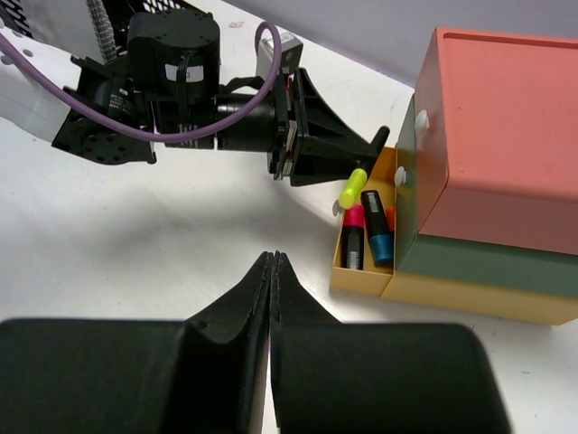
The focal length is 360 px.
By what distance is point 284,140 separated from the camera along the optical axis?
1.057 ft

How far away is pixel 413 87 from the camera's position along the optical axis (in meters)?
0.628

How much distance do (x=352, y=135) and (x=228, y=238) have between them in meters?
0.206

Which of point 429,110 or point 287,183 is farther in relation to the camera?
point 287,183

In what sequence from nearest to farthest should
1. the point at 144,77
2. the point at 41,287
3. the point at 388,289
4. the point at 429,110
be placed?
1. the point at 144,77
2. the point at 429,110
3. the point at 388,289
4. the point at 41,287

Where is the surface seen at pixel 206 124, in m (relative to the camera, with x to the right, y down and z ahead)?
(-0.077, -0.091, 0.327)

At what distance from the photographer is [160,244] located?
0.452 m

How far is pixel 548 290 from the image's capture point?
323mm

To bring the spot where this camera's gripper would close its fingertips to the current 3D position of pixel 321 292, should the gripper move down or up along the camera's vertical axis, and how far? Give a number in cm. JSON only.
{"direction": "down", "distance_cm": 6.6}

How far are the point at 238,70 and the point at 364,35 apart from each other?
0.236m

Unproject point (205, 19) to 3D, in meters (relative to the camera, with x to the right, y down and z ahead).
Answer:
(-0.067, -0.163, 0.282)

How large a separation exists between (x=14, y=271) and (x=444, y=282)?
1.640 ft

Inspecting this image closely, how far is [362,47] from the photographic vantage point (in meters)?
0.652

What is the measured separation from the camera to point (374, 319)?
398 mm

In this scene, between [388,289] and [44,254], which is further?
[44,254]

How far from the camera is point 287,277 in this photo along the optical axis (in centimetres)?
11.4

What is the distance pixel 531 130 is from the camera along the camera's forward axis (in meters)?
0.251

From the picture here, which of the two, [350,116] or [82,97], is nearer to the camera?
[82,97]

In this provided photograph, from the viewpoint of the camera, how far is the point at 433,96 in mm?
297

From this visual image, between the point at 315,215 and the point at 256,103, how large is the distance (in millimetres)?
197

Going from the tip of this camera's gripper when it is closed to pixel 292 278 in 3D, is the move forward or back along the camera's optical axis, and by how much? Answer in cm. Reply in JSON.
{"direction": "back", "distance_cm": 3.7}

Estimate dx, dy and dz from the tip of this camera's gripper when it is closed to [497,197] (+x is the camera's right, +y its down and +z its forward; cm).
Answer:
(14.6, -3.3, 8.6)

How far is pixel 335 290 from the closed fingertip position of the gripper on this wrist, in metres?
0.282

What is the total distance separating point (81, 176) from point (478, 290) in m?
0.534

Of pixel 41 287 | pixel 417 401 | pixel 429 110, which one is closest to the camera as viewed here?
pixel 417 401

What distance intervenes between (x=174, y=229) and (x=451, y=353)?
462 millimetres

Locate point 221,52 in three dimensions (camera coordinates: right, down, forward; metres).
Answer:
(-0.130, -0.325, 0.675)
